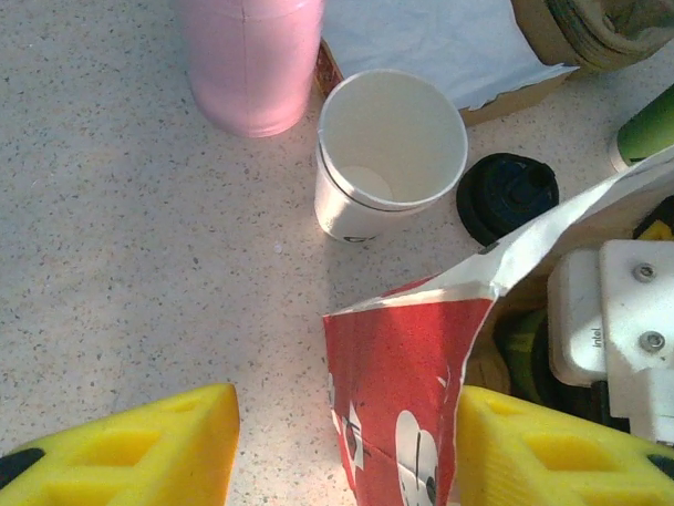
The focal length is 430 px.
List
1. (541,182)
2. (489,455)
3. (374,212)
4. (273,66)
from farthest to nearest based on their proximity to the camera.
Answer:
(541,182) > (273,66) > (374,212) > (489,455)

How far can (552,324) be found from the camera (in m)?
0.140

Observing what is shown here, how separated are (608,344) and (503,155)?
0.954 ft

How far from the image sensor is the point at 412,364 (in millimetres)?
116

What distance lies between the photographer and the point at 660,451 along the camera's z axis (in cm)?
6.4

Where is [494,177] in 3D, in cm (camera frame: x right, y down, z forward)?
(13.4, -6.4, 36.5)

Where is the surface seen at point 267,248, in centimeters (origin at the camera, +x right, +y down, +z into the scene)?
(-5.6, -0.4, 34.6)

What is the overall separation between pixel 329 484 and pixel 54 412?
19.7cm

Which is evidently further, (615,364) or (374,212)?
(374,212)

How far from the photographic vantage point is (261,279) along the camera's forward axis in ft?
1.110

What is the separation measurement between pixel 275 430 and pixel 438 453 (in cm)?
24.0

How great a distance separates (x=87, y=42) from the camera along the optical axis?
1.196 feet

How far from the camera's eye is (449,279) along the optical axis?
3.95 inches

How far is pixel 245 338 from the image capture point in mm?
325

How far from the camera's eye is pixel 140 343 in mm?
312

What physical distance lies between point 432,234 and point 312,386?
0.162 meters

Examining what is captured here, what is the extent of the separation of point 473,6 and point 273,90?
23.0 centimetres

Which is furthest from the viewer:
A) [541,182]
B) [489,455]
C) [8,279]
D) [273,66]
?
[541,182]

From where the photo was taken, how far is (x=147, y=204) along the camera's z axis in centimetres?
33.8

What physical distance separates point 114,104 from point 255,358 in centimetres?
23.9

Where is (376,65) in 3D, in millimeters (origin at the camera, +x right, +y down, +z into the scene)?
(35, -165, 377)

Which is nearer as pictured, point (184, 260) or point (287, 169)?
point (184, 260)

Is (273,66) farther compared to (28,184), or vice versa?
(28,184)
